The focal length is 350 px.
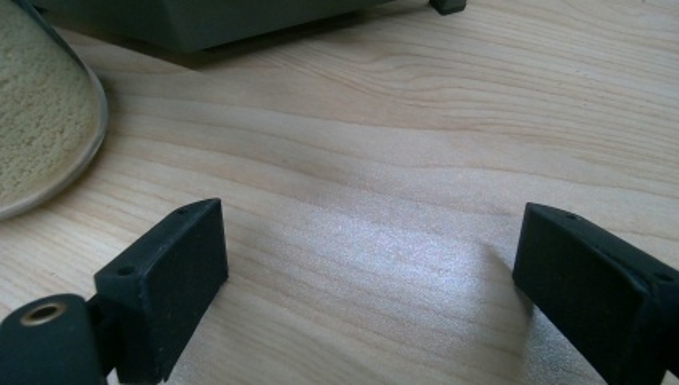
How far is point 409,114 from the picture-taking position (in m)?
0.10

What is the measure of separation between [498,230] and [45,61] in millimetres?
110

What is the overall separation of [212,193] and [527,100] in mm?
94

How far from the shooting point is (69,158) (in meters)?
0.08

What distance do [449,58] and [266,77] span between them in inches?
2.30

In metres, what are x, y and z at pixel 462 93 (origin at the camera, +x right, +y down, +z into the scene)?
(0.037, -0.030, 0.104)

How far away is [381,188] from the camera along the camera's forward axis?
0.290 ft

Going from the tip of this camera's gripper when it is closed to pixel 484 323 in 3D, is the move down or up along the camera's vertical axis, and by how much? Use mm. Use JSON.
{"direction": "down", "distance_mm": 21}

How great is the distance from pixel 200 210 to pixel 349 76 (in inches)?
2.64

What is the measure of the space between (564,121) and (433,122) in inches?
1.52

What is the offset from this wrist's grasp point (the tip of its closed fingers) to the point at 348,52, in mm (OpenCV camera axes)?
(-6, -52, 0)

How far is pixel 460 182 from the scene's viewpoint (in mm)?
90

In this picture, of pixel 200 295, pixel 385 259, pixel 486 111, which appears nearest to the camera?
pixel 200 295

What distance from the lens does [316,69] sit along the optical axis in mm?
108

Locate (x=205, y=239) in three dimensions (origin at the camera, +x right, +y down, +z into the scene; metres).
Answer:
(-0.023, 0.008, 0.060)

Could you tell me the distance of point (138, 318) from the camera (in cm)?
4.6

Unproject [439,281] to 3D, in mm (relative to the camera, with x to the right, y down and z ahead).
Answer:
(22, 20, 77)

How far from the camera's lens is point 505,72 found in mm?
109

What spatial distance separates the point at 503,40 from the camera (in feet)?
0.38

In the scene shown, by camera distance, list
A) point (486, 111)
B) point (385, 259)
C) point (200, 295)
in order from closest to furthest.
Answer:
point (200, 295) < point (385, 259) < point (486, 111)

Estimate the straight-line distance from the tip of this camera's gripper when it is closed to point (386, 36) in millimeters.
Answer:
60

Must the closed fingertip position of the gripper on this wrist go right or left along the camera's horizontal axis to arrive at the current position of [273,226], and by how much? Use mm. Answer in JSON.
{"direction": "left", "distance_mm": 25}

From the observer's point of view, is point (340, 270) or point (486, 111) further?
point (486, 111)

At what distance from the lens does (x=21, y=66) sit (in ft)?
0.23

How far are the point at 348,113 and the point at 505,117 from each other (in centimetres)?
4.5

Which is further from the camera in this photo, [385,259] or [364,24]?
[364,24]
